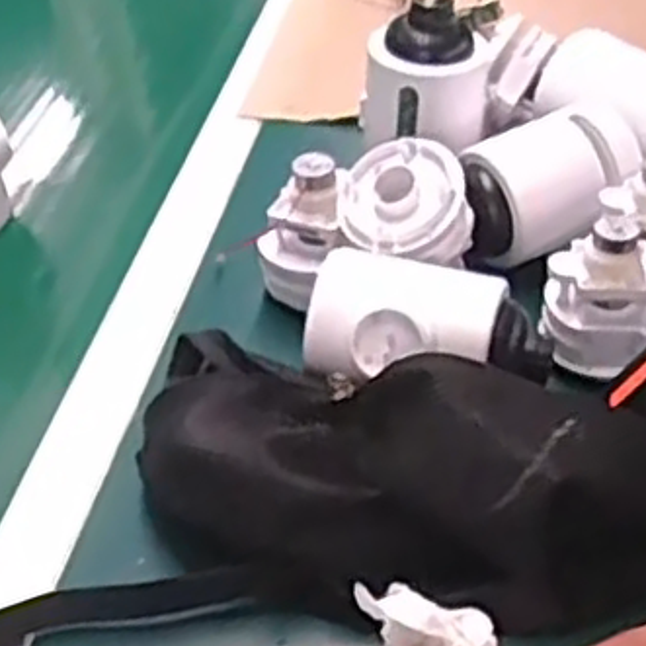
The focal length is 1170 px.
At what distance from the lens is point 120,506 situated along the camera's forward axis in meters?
0.580

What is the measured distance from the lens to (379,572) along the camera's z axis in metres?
0.525

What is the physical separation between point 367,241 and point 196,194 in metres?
0.190

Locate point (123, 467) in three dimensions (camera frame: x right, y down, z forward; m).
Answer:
(-0.101, 0.074, 0.595)

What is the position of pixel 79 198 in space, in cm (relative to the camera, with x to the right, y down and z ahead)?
(-42.4, -21.4, 207.2)

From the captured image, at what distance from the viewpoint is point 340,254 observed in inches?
24.40

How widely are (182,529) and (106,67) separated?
5.113 ft

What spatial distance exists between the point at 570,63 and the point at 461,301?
0.261 meters

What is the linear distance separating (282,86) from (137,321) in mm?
278

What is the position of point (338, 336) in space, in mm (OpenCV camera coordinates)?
(8, 7, 585)

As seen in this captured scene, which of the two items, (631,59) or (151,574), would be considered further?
(631,59)

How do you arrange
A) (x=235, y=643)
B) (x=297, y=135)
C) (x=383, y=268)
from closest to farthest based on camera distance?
(x=235, y=643) → (x=383, y=268) → (x=297, y=135)

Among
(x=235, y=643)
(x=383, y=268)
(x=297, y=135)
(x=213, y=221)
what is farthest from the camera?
(x=297, y=135)

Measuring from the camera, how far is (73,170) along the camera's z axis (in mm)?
2053

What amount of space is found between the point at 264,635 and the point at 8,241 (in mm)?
372

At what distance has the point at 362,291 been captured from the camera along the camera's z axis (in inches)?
23.36

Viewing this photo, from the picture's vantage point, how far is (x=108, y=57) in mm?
1992

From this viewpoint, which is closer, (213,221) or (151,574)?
(151,574)

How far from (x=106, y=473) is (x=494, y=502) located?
0.202m

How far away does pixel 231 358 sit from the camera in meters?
0.588

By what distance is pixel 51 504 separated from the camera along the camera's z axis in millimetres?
585

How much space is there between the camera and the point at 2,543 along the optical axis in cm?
57.4

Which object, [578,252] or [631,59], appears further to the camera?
[631,59]
